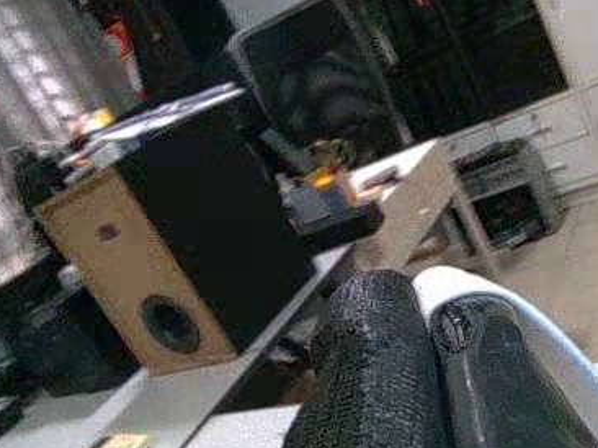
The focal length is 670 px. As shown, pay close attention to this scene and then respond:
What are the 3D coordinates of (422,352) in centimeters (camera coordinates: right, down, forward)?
(1.4, 1.4, 7.1)

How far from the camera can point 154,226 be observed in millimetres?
990

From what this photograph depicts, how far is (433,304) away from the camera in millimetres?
81

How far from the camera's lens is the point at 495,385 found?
2.53 inches

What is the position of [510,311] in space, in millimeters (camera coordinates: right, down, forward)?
(26, 11, 79)

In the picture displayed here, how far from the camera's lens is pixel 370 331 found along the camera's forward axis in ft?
0.24

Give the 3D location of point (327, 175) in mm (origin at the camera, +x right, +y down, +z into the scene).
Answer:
(62, -97, 1384)

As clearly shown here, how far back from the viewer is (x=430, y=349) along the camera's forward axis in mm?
73

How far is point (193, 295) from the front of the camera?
3.342ft

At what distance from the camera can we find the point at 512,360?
0.07 m

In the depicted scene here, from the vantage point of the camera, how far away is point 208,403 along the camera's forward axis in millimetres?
955

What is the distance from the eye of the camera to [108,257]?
1090 mm
